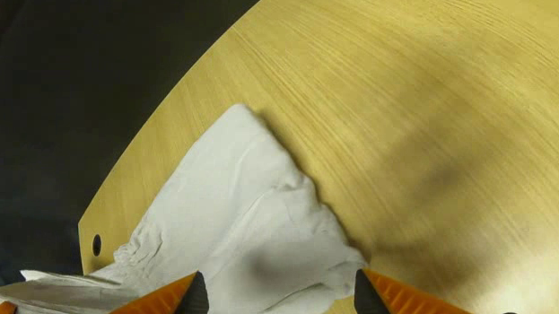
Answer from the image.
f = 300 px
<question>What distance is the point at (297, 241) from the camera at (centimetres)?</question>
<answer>About 19.1 cm.</answer>
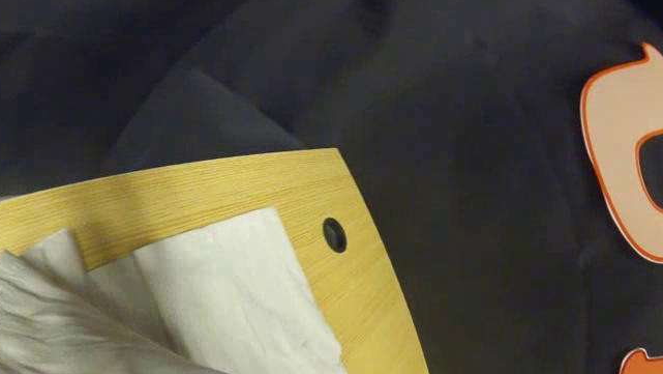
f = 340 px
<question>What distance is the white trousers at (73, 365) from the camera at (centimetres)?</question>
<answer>About 12.0 cm.</answer>
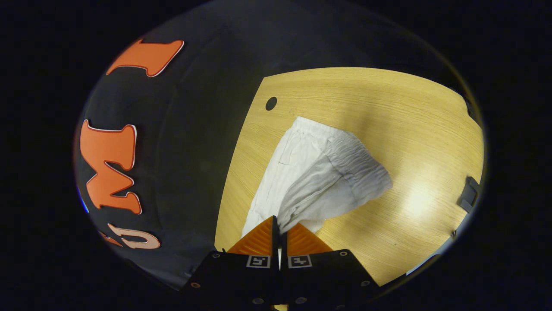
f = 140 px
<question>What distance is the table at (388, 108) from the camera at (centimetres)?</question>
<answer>About 16.8 cm.</answer>
